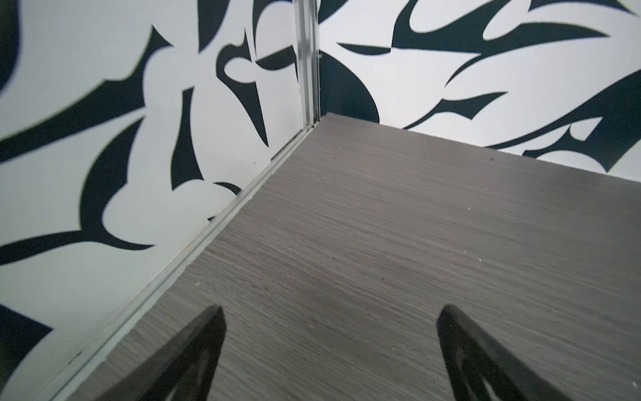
For this image, is pixel (145, 228) less than 0.1 m away from the camera?
A) No
B) Yes
Answer: A)
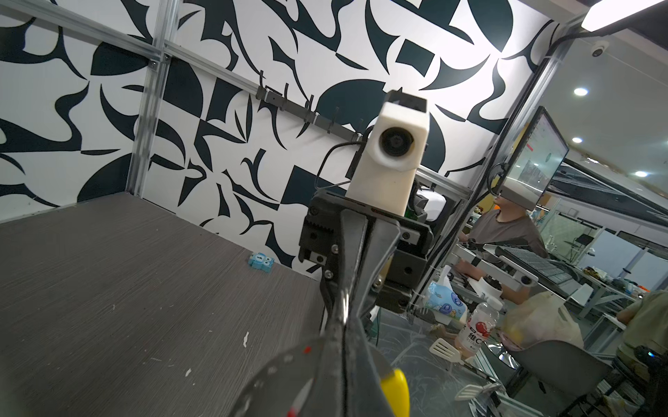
For this image, is pixel (273, 327) less than 0.69 m away from the camera?
A) Yes
B) No
Answer: A)
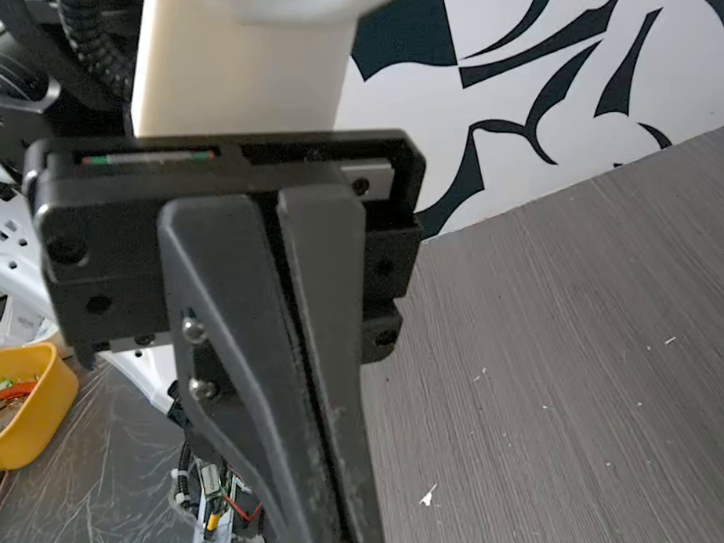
For this image, is pixel (427, 89) less than 1 m away from the camera?
A) Yes
B) No
Answer: A)
